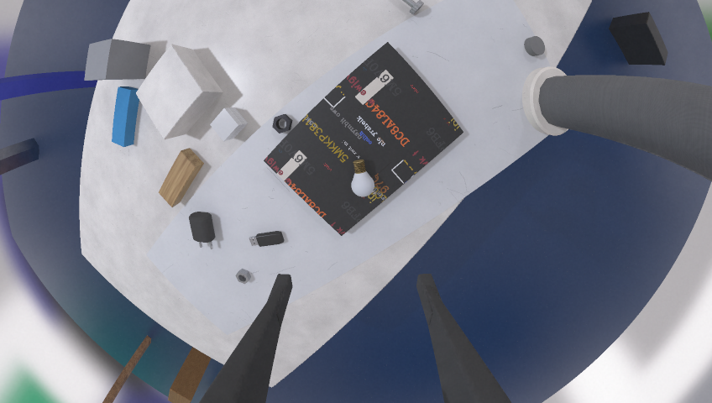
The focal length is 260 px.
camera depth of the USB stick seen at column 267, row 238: 12.5 inches
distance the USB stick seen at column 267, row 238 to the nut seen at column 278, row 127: 5.6 inches
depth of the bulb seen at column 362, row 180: 10.2 inches
